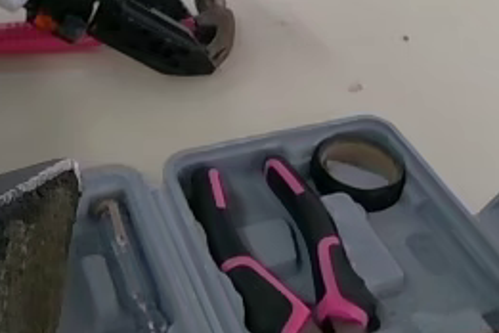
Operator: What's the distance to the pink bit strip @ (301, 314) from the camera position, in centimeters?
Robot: 27.1 cm
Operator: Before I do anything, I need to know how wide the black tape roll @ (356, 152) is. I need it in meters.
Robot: 0.043 m
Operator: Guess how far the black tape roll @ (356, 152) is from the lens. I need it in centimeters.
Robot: 35.1 cm
